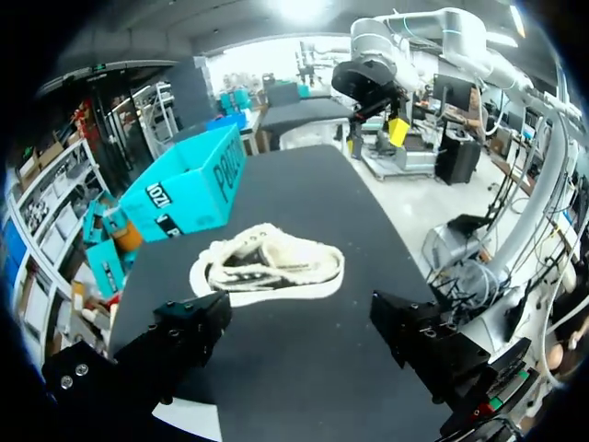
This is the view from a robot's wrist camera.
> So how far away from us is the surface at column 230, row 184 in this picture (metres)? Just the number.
0.504
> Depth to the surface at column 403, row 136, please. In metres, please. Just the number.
0.218
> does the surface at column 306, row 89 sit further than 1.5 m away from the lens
Yes.
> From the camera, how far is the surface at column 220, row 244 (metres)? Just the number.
0.287
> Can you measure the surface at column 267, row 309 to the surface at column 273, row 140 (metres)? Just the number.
1.250
